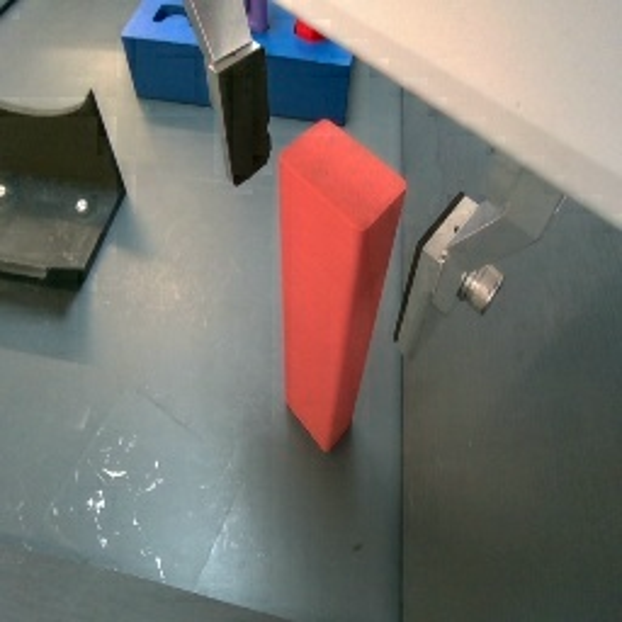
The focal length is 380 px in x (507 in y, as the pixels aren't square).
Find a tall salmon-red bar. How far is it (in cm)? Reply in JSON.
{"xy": [341, 205], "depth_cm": 12.3}
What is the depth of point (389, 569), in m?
0.212
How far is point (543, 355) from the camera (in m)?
0.189
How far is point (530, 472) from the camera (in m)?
0.173
